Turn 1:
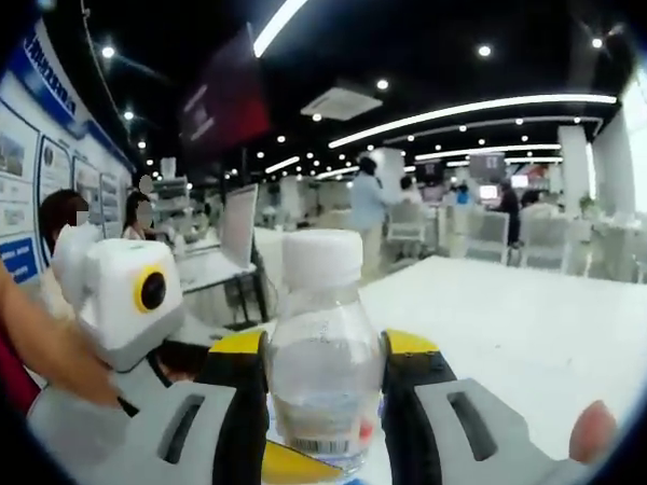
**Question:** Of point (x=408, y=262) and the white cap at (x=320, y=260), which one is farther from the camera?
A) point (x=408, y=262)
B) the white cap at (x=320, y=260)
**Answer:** A)

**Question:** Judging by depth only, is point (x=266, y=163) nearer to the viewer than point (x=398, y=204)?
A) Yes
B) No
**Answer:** B)

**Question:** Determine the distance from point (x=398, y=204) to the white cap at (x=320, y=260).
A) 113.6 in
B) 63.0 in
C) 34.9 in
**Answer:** A)

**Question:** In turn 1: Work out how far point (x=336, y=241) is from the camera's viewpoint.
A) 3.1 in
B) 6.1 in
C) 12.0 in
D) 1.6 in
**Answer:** A)

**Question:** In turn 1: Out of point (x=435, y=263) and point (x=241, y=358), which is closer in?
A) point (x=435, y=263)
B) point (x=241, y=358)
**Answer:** B)

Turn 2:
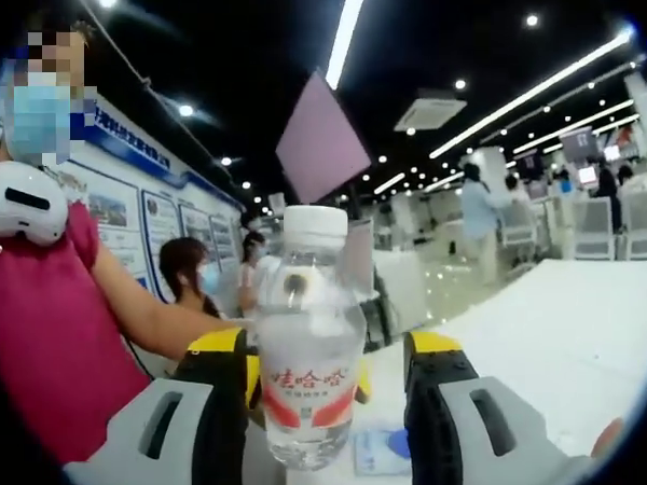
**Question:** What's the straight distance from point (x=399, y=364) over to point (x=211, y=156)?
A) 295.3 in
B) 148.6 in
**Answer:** B)

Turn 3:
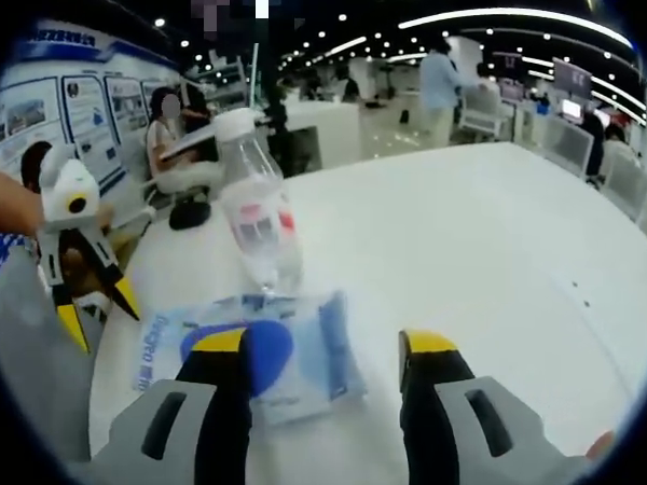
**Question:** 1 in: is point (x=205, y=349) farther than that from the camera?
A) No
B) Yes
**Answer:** B)

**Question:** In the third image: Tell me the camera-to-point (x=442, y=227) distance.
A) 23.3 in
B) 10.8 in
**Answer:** B)

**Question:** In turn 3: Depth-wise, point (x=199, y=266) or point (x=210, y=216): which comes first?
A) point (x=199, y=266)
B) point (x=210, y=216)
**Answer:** A)

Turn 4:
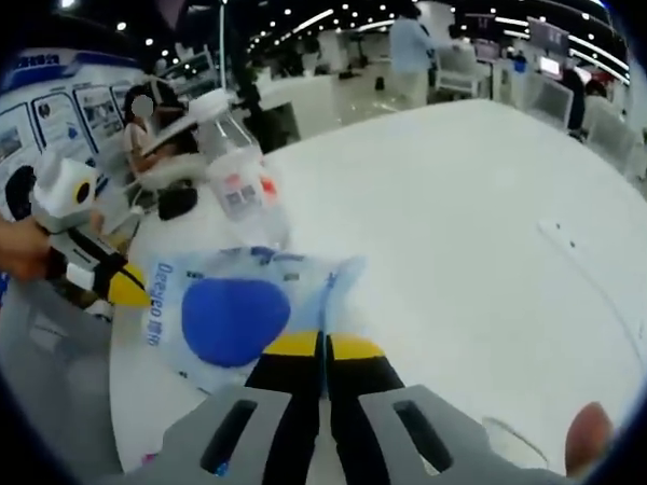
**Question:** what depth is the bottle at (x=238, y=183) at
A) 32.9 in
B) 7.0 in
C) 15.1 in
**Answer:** B)

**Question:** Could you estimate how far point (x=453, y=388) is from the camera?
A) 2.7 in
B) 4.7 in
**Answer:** B)

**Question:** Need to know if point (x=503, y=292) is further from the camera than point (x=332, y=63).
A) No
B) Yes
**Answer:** A)

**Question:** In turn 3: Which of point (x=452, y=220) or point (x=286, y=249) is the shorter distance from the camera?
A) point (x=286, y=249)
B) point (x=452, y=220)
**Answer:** A)

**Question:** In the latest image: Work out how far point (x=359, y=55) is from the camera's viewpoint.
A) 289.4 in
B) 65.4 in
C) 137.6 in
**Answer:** C)

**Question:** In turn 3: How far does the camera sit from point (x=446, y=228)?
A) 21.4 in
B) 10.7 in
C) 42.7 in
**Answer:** B)

